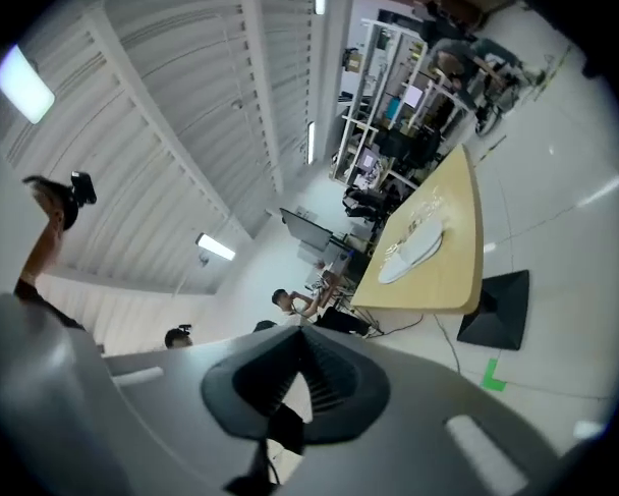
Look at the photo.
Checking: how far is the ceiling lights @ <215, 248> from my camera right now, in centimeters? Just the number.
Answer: 221.5
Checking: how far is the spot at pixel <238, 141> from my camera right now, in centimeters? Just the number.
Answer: 196.3
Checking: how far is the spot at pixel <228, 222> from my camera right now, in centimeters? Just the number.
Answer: 287.5
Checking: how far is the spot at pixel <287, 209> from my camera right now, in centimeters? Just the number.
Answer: 392.3
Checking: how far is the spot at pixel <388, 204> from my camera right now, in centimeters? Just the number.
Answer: 264.9
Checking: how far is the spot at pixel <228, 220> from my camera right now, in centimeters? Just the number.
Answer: 250.1
